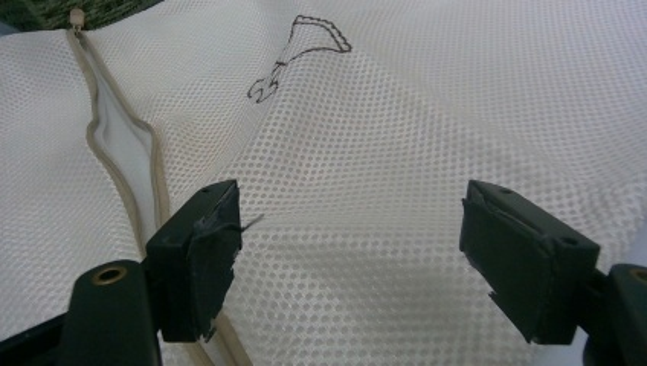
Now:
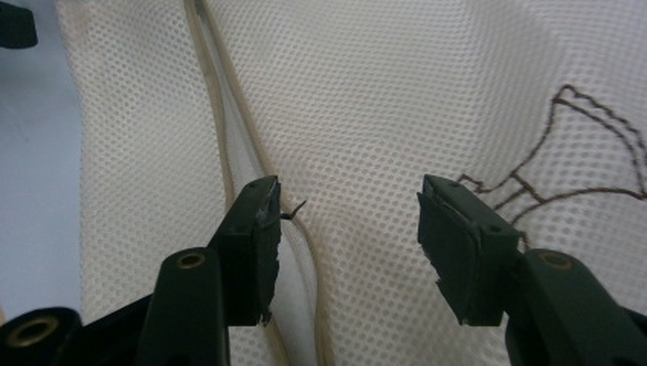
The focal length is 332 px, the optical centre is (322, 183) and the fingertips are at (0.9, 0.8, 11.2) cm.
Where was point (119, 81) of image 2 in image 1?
[14, 84]
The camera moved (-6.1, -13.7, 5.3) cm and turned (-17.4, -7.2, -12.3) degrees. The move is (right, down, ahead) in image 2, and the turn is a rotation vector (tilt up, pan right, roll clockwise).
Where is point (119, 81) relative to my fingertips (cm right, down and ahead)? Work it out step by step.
In image 1: (14, 84)
Lens distortion: small
With the camera's turn undone = (14, 84) rotated by (17.4, 7.2, 12.3) degrees = (79, -90)
Parallax in y = -90 − 81 = -171 px
Pixels from centre = -90 − 183 = -273 px
Depth = (focal length × move down − pixels from centre × move ahead) / parallax = (332 × (-13.7) − (-273) × 5.3) / (-171) = (-4548.4 − (-1446.9)) / (-171) = -3101.5 / (-171) = 18.1 cm
Right of the camera = (x − centre x) × depth / focal length = (119 − 322) × 18.1 / 332 = -11.1 cm
Down from the camera = (y − centre y) × depth / focal length = (81 − 183) × 18.1 / 332 = -5.6 cm
From the fingertips = (right, down, depth) − fingertips = (-11.1, -5.6, 18.1) − (0.9, 0.8, 11.2) = (-12.0, -6.4, 6.9) cm
Between the fingers? no
